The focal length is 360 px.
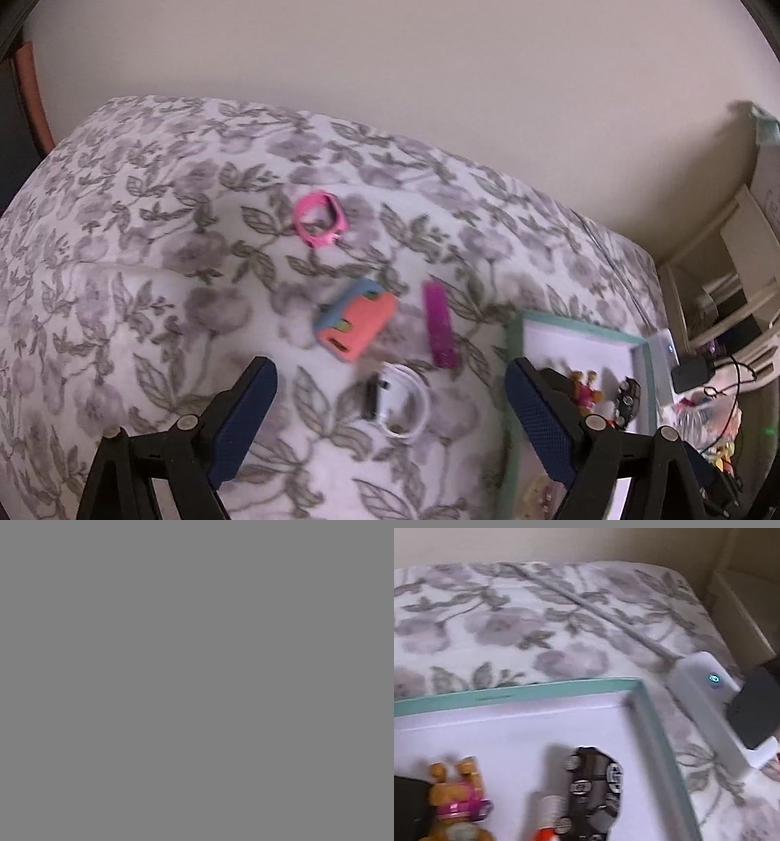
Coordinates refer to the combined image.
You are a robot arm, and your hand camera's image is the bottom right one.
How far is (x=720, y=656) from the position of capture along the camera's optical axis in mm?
384

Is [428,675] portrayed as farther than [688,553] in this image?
No

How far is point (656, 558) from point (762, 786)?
345 millimetres

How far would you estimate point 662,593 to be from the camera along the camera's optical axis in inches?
17.19

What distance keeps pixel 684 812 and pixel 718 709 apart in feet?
0.32

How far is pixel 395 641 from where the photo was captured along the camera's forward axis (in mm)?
304

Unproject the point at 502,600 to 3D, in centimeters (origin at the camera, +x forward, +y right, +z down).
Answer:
(36.7, -8.6, -9.2)

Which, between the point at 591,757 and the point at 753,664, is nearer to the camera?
the point at 591,757

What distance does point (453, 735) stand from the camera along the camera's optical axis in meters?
0.25

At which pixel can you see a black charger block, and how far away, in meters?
(394, 817), 0.174 meters

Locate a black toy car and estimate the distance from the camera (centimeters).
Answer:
(591, 803), 20.2 centimeters

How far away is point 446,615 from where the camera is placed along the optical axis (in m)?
0.34

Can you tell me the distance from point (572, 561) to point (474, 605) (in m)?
0.16

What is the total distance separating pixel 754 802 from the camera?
0.889 feet

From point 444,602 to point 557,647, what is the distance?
0.13 metres

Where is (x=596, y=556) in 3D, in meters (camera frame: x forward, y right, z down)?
(0.475, 0.022, -0.178)

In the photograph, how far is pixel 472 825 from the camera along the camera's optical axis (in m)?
0.18

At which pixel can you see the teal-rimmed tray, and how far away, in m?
(671, 779), 0.245 m

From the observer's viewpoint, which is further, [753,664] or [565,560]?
[565,560]

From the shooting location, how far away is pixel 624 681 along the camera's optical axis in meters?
0.28
